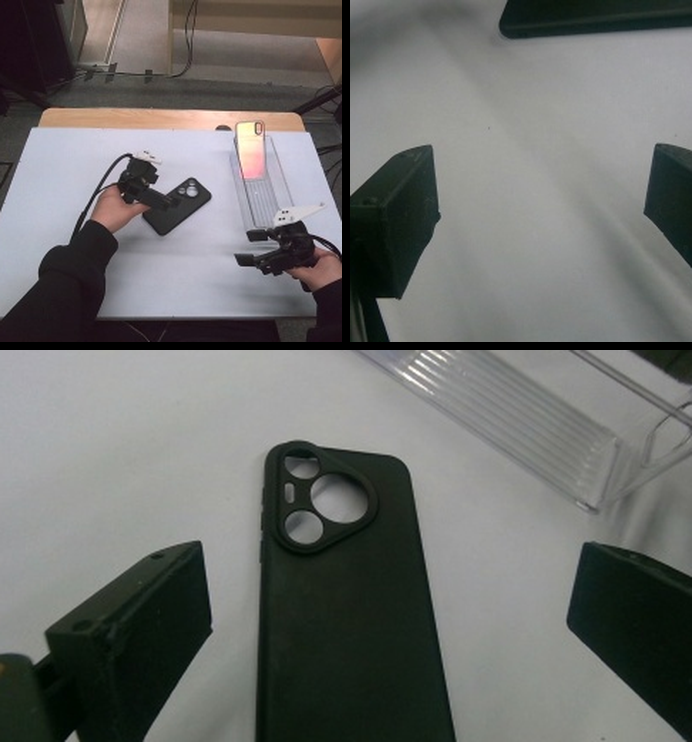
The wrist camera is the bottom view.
**Question:** Estimate how far the black phone case near column 346, row 608 lies from the point at column 21, row 645 in the physical scene. [centimetres]
**Answer:** 12.0 cm.

**Question:** Looking at this photo, what's the depth of the black phone case near column 346, row 608? [centimetres]
**Answer:** 15.9 cm.

**Question:** Say which is nearer to the lens: the point at column 268, row 450 or the point at column 660, row 529.
**Answer:** The point at column 268, row 450.

**Question:** Which one is deeper in the image, the point at column 379, row 662 or the point at column 651, row 733?
**Answer:** The point at column 651, row 733.

**Question:** Estimate the distance that separates the point at column 379, row 662 and the point at column 660, row 529. [centimetres]
**Answer:** 22.8 cm.

**Question:** the depth at the point at column 195, row 452? [centimetres]
**Answer:** 18.8 cm.

**Question:** How far away from the viewer does the point at column 21, row 645 sit? [centimetres]
**Answer:** 13.4 cm.

**Question:** the camera and the point at column 286, row 565 less than 10 cm apart? Reply YES or NO.
**Answer:** NO.

